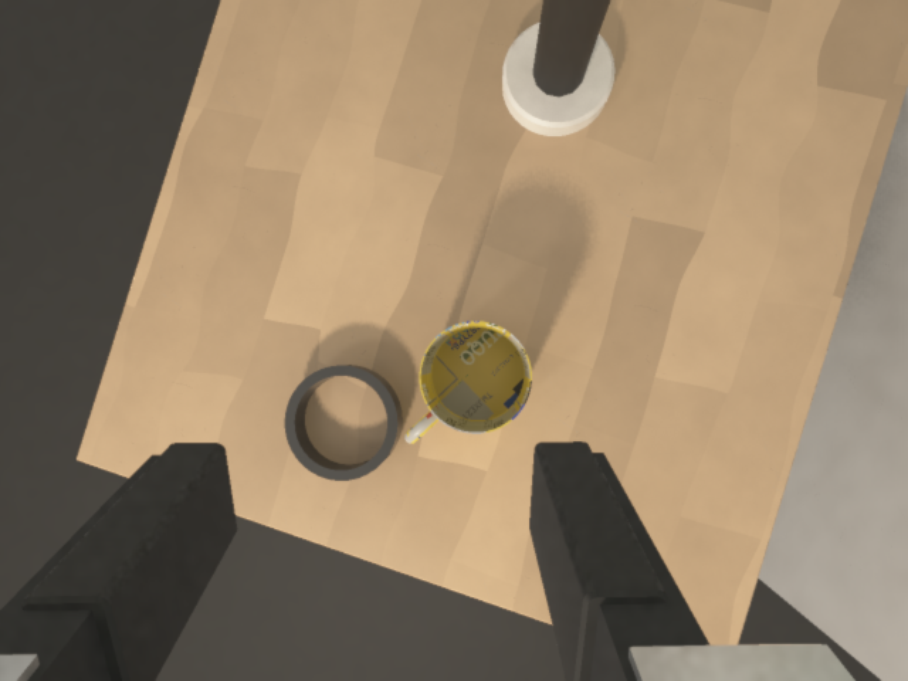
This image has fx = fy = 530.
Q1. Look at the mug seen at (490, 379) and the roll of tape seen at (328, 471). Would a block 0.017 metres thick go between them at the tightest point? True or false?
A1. false

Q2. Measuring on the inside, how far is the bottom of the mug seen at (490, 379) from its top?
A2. 0.070 metres

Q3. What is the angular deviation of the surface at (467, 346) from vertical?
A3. 90 degrees

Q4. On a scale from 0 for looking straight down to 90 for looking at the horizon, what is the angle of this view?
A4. 4 degrees

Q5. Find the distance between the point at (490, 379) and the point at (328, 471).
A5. 0.150 metres

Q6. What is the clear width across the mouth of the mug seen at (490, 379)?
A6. 0.077 metres

